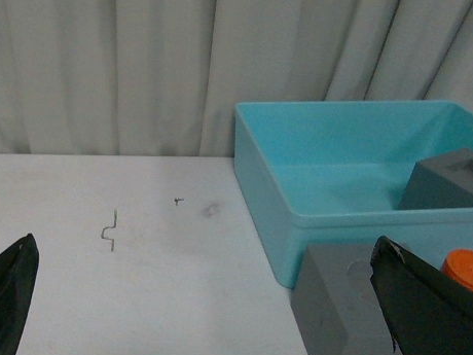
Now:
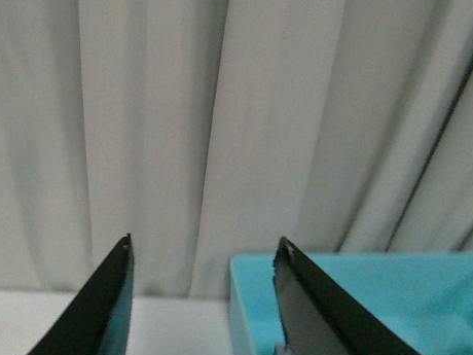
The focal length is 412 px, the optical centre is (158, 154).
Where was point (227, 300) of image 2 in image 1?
[231, 154]
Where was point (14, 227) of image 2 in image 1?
[54, 84]
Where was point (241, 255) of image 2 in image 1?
[244, 102]
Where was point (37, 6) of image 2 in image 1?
out of view
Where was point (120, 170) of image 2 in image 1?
[144, 21]
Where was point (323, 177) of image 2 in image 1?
[309, 30]
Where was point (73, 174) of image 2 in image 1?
[104, 31]
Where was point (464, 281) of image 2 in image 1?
[425, 127]
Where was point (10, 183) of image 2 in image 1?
[53, 37]
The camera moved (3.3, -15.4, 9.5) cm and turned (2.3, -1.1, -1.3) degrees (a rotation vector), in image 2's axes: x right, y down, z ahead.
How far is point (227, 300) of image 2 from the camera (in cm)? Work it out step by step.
In image 1: (231, 154)
Lens distortion: small
Without the rotation = (231, 154) rotated by (-2.3, 1.1, 1.3) degrees = (239, 172)
Parallax in y = 172 - 300 = -128 px
Pixels from centre = 172 - 154 = 18 px
Depth = (focal length * move down - pixels from centre * move ahead) / parallax = (412 * (-15.4) - 18 * 9.5) / (-128) = (-6344.8 - 171) / (-128) = -6515.8 / (-128) = 50.9 cm
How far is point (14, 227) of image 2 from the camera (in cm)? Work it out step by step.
In image 1: (54, 84)
Lens distortion: small
Without the rotation = (54, 84) rotated by (-2.3, 1.1, 1.3) degrees = (64, 99)
Parallax in y = 99 - 227 = -128 px
Pixels from centre = 99 - 154 = -55 px
Depth = (focal length * move down - pixels from centre * move ahead) / parallax = (412 * (-15.4) - (-55) * 9.5) / (-128) = (-6344.8 - (-522.5)) / (-128) = -5822.3 / (-128) = 45.5 cm
